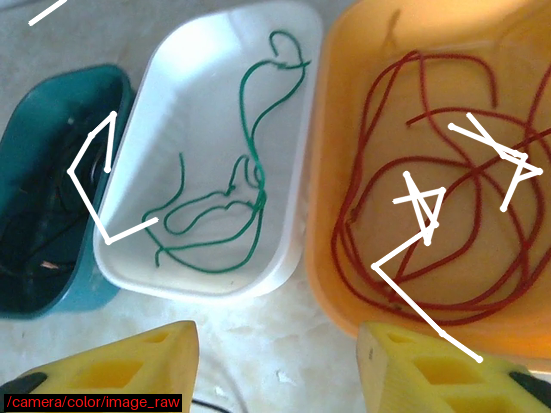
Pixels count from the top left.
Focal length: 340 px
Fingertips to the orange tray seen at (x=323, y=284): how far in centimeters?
10.1 cm
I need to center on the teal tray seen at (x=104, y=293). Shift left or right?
Left
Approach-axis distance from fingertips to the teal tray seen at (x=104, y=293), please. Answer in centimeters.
15.8 cm
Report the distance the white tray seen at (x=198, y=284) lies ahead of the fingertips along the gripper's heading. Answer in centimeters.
16.4 cm
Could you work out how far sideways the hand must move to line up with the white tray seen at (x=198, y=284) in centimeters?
Left 6.6 cm
